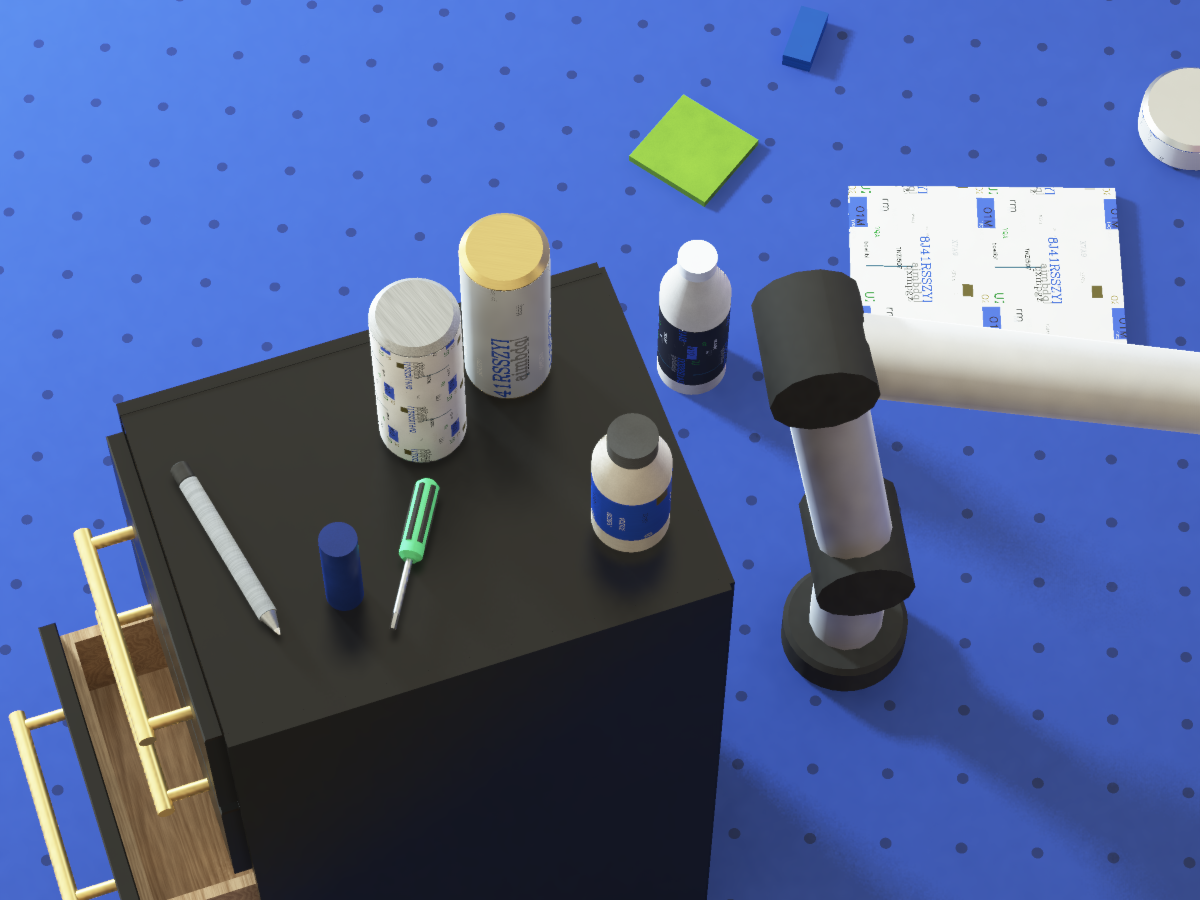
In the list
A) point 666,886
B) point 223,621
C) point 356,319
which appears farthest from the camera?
point 356,319

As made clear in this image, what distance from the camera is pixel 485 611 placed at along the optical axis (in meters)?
2.045

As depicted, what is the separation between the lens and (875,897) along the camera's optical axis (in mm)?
2545

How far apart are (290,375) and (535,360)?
15.6cm

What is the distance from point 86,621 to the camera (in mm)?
2650

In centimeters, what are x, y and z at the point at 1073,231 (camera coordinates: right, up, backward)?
(38.4, 17.7, -281.3)

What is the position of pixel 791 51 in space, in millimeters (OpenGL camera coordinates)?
(160, 332, -2894)

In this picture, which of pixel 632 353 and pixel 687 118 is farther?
pixel 687 118

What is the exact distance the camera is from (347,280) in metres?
2.799

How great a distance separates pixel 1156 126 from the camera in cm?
283.4

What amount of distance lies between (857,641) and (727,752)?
0.128 m

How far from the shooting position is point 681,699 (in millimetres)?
2165

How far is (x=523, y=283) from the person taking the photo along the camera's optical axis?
2.000m

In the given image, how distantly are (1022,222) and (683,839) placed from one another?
696 mm

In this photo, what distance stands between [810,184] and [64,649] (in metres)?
0.836

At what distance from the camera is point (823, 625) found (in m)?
2.585
